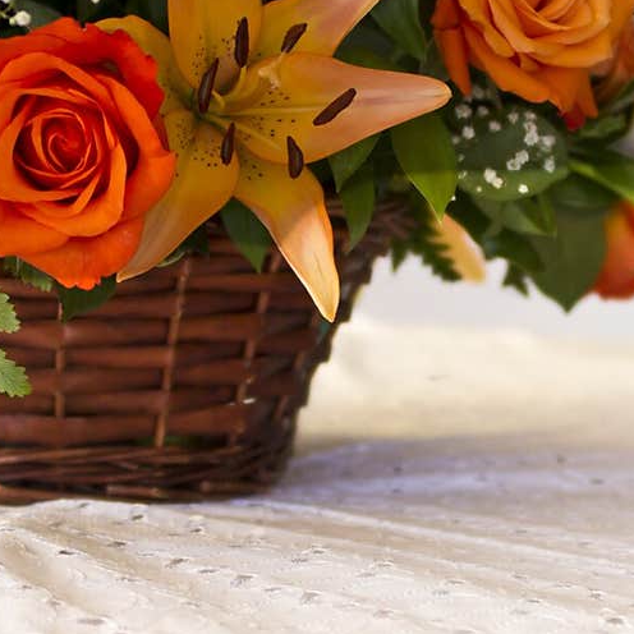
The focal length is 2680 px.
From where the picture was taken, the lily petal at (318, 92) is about 78.2 centimetres away.
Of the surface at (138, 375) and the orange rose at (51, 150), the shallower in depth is the orange rose at (51, 150).
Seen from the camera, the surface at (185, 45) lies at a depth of 78.1 centimetres.
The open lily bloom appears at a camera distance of 78.6 centimetres.
